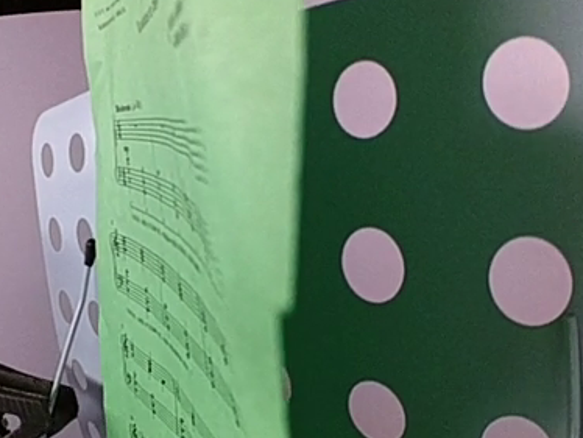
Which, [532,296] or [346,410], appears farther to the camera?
[346,410]

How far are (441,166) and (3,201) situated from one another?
752mm

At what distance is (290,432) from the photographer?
0.557 feet

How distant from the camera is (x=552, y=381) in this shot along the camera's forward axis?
0.106 m

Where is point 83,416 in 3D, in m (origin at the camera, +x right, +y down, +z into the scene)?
(-0.131, 0.122, 0.299)

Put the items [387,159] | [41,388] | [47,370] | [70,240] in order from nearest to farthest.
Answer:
[387,159], [41,388], [70,240], [47,370]

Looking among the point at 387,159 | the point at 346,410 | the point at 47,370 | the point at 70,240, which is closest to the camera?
the point at 387,159

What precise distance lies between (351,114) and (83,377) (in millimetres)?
236

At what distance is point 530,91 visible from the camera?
0.102m

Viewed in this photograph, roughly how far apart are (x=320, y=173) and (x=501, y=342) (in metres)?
0.064

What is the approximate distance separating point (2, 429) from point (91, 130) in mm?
164

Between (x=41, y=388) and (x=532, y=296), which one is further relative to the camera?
(x=41, y=388)

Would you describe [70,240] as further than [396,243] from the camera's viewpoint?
Yes

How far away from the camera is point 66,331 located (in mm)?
291

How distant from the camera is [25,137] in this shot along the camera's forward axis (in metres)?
0.728

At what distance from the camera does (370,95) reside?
0.425ft

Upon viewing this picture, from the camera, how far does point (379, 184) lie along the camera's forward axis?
0.132 metres

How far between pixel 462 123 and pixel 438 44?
0.019 meters

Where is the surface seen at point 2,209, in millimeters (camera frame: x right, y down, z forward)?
(-430, -22, 712)

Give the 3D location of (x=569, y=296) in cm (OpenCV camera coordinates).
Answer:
(5.9, 1.5, 10.2)

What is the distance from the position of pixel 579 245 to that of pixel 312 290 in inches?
3.03

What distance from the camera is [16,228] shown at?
2.382 ft

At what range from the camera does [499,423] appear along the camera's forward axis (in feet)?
0.379
